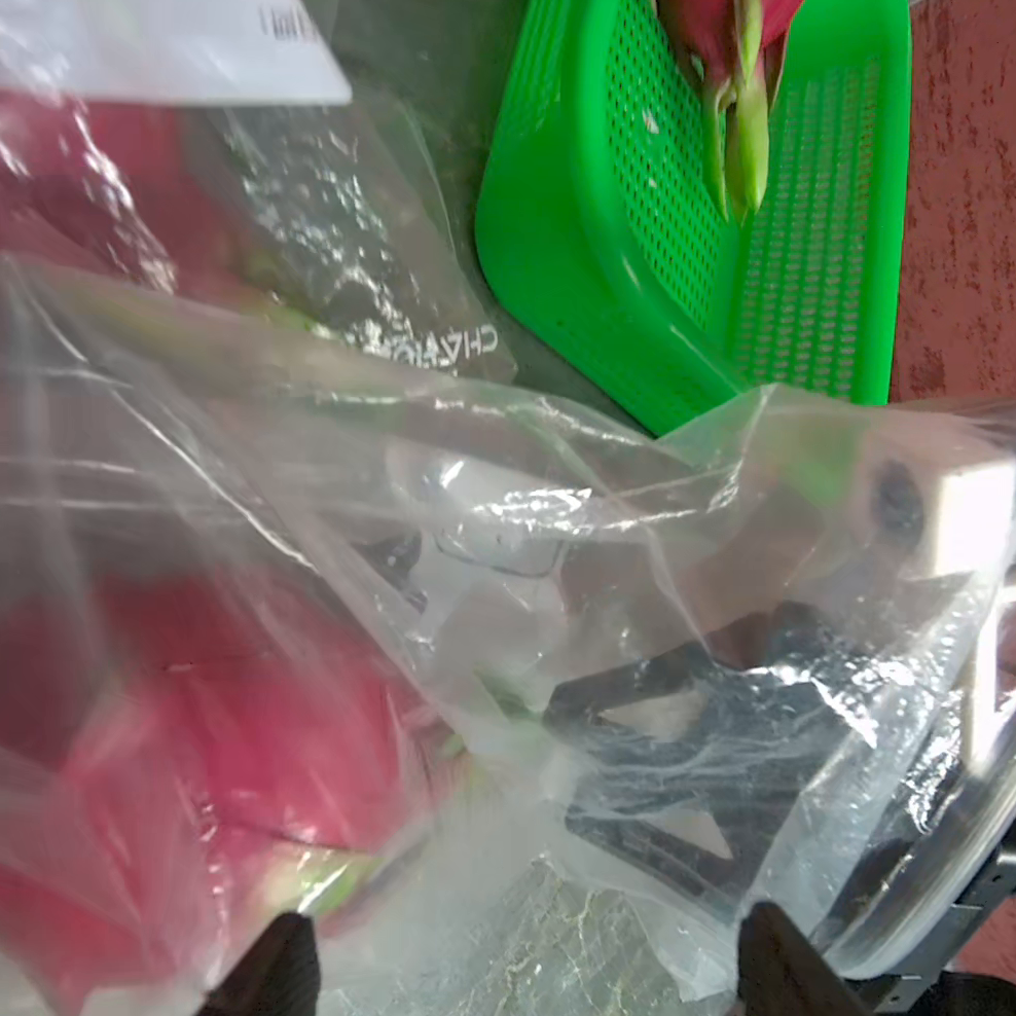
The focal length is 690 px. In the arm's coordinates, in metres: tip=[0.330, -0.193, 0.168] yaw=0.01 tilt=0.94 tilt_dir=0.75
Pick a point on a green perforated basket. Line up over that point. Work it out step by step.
Green perforated basket: pixel (593, 170)
Spot straight below the gripper: (157, 775)
Gap right in the picture ≈ 0.085 m
Gap up in the picture ≈ 0.170 m
Picture right, in the arm's axes = (cos(yaw), sin(yaw)) = (cos(0.01), sin(0.01)) = (1.000, 0.010)
Picture up, in the arm's axes = (-sin(yaw), cos(yaw)) = (-0.010, 1.000)
Move = gap right * picture right + gap up * picture up = 0.085 * (1.000, 0.010) + 0.170 * (-0.010, 1.000) = (0.083, 0.171) m
New position = tip + move = (0.330, -0.193) + (0.083, 0.171) = (0.413, -0.022) m
Length of the move = sqrt(0.083^2 + 0.171^2) = 0.190 m
Lined up to begin with (within 0.02 m)? 0.190 >= 0.02, so no
